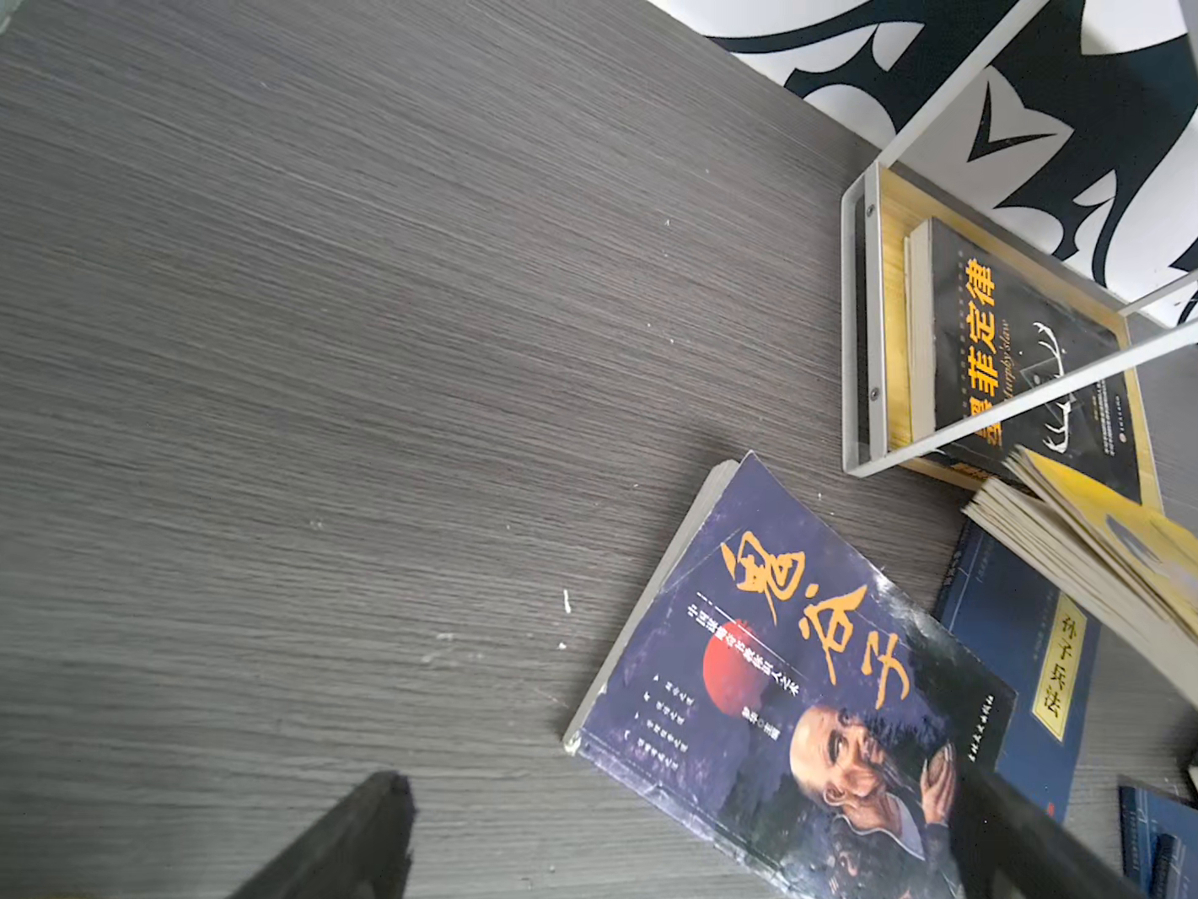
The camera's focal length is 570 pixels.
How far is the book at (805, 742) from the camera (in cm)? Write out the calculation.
Actual size ~ 14.9 cm
Edges: (730, 856), (904, 596)
Size in pixels = sqrt((904 - 730)**2 + (856 - 596)**2) = 313 px
Distance = focal length * actual size / size in pixels = 570 * 14.9 / 313 = 27.1 cm
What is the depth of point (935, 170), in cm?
51.0
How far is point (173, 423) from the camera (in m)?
0.21
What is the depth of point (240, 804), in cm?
18.7
